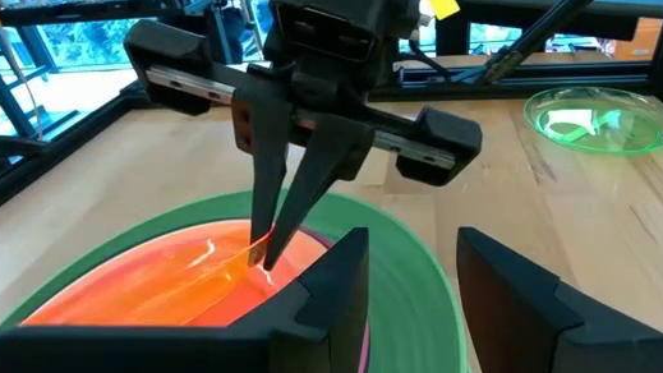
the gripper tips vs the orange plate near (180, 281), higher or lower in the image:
higher
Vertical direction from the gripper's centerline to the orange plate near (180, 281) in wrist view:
down
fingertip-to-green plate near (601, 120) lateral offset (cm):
right 24.7
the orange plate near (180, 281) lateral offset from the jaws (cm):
left 11.8
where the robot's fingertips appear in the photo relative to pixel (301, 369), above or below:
above
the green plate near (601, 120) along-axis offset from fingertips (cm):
36.3
